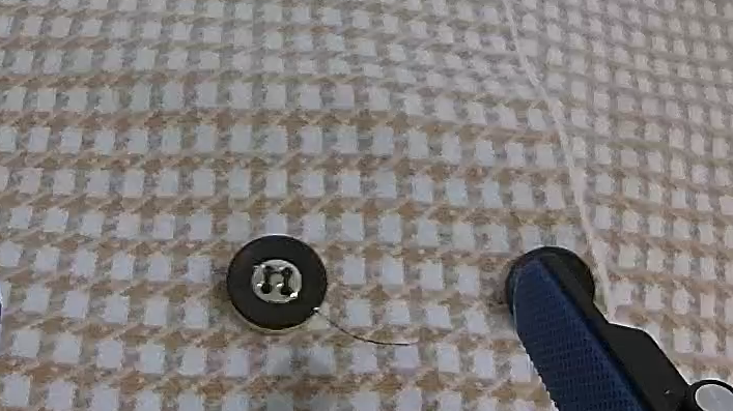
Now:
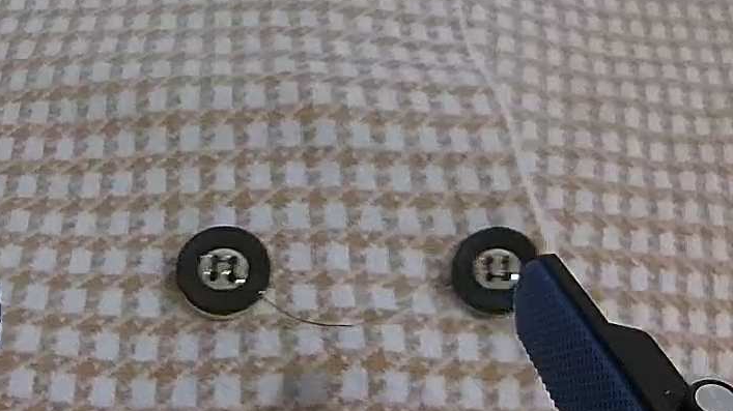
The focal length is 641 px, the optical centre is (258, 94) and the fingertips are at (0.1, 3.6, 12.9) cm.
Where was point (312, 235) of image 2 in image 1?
[366, 248]
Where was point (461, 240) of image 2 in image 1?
[515, 258]
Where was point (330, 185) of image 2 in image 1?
[385, 196]
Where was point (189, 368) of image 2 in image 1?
[238, 383]
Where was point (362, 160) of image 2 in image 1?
[419, 172]
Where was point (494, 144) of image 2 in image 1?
[548, 160]
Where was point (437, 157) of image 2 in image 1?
[493, 172]
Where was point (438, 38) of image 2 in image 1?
[490, 47]
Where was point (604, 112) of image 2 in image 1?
[650, 131]
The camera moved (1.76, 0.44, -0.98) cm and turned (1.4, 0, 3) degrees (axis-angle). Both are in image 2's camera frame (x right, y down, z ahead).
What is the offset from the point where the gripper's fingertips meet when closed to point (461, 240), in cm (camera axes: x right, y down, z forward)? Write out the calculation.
Match in image 1: (515, 258)
Lens distortion: too large to triangulate
Estimated depth ~ 18.4 cm
Right of the camera ~ 6.2 cm
Down from the camera ~ 4.4 cm
Offset = (right, down, depth) - fingertips = (6.2, 4.4, 18.4) - (0.1, 3.6, 12.9) = (6.1, 0.8, 5.5) cm
Would the fingertips close on that exact spot? no
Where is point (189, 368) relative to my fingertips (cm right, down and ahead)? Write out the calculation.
Match in image 1: (238, 383)
Lens distortion: too large to triangulate
Estimated depth ~ 16.1 cm
Right of the camera ~ -1.9 cm
Down from the camera ~ 7.4 cm
Offset = (right, down, depth) - fingertips = (-1.9, 7.4, 16.1) - (0.1, 3.6, 12.9) = (-2.0, 3.8, 3.2) cm
Would the fingertips close on that exact spot? no
